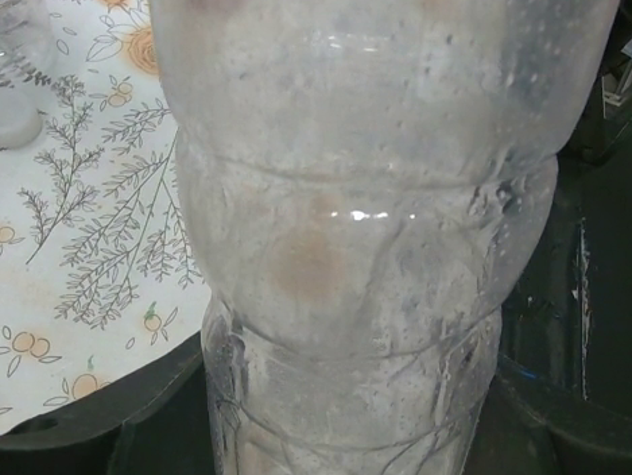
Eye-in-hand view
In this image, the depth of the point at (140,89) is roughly 33.3 cm.
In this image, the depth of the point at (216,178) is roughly 6.5 cm.
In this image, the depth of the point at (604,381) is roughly 31.0 cm.
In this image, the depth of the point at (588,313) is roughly 32.9 cm.
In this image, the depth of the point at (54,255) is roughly 27.6 cm.
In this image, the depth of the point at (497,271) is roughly 7.2 cm.
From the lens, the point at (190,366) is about 10.4 cm away.
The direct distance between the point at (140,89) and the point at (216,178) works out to 29.6 cm.
